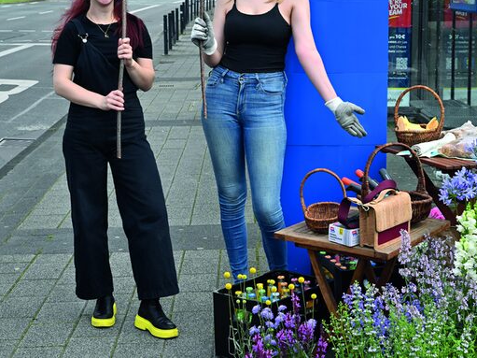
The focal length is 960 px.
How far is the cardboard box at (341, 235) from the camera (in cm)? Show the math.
Endpoints: (328, 230), (359, 239)
True span ~ 13.7 cm
Span in pixels = sqrt((359 - 328)**2 + (239 - 230)**2) = 32 px
Distance = focal length * true span / span in pixels = 960 * 13.7 / 32 = 411.0 cm
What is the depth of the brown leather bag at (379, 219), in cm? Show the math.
Endpoints: (358, 224), (412, 212)
True span ~ 23.1 cm
Span in pixels = sqrt((412 - 358)**2 + (224 - 212)**2) = 55 px
Distance = focal length * true span / span in pixels = 960 * 23.1 / 55 = 403.2 cm
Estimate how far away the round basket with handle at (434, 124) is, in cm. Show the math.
Endpoints: (419, 84), (419, 143)
True span ~ 31.7 cm
Span in pixels = 143 - 84 = 59 px
Distance = focal length * true span / span in pixels = 960 * 31.7 / 59 = 515.8 cm
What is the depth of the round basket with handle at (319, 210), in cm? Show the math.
Endpoints: (322, 168), (322, 234)
True span ~ 30.7 cm
Span in pixels = 234 - 168 = 66 px
Distance = focal length * true span / span in pixels = 960 * 30.7 / 66 = 446.5 cm
